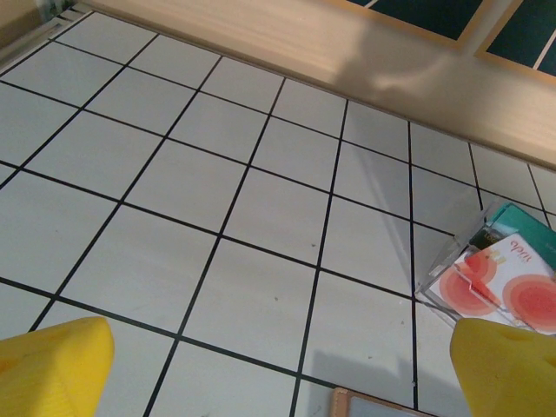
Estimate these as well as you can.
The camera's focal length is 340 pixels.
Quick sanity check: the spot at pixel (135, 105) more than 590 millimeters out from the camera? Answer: Nope
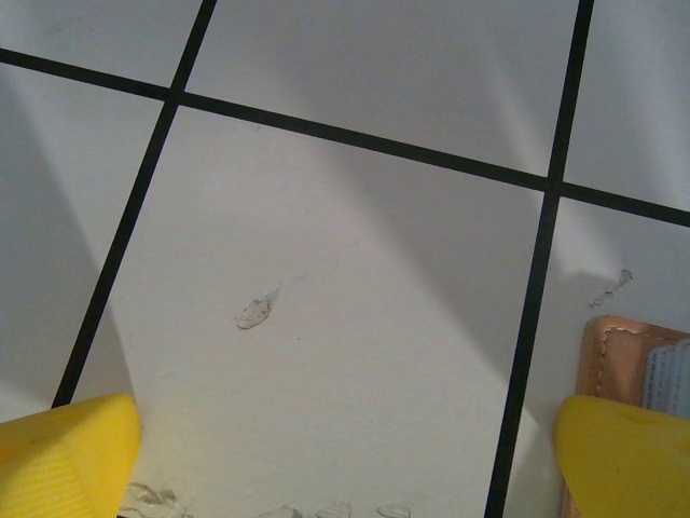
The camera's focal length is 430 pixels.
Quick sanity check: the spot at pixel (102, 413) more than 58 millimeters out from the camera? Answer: Yep
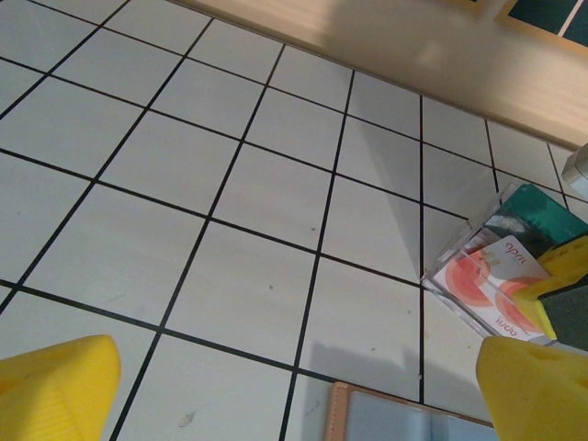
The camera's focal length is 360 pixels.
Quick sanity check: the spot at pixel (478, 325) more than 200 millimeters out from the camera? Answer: Yep
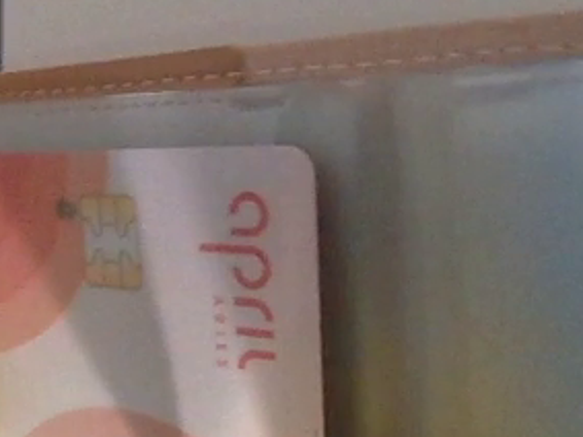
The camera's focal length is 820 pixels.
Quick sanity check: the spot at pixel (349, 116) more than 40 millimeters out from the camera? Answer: Yep
